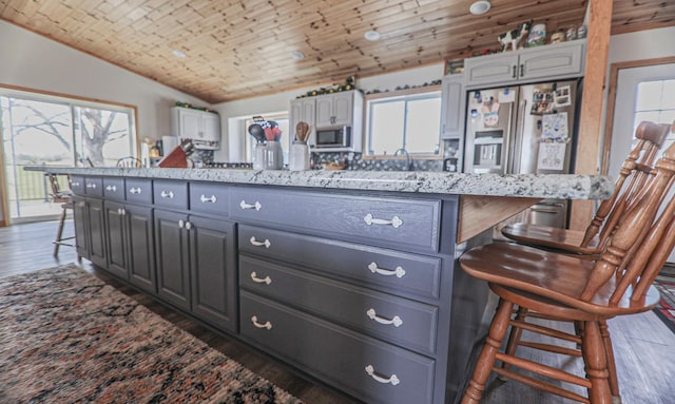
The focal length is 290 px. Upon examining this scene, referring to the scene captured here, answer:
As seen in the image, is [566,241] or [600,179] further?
[566,241]

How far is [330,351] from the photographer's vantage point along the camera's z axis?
43.4 inches

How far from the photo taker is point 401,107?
4566mm

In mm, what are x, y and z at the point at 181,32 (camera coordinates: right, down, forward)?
(-2354, -2569, 4406)

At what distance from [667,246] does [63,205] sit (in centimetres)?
435

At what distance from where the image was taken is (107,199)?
7.44ft

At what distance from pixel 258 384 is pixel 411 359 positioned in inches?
28.4

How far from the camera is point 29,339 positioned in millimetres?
1569

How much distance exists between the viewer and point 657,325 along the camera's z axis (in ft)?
6.15

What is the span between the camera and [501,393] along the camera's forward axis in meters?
1.25

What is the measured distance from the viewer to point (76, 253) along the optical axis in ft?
10.3

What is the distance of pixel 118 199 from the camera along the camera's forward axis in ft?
6.98

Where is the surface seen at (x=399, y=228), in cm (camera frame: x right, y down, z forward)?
(19, 8, 90)

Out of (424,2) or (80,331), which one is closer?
(80,331)

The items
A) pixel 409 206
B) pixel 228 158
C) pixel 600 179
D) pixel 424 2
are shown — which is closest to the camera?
pixel 600 179

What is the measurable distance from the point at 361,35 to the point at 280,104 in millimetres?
2610

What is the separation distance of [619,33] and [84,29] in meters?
7.36

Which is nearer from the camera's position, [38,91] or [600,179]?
[600,179]

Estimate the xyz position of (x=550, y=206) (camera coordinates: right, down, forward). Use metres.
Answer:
(2.01, 0.04, 2.75)

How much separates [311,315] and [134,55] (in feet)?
20.8

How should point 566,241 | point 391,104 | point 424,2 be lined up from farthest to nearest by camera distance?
point 391,104 > point 424,2 > point 566,241

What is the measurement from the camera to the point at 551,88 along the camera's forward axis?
9.02 feet

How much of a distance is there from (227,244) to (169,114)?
643cm
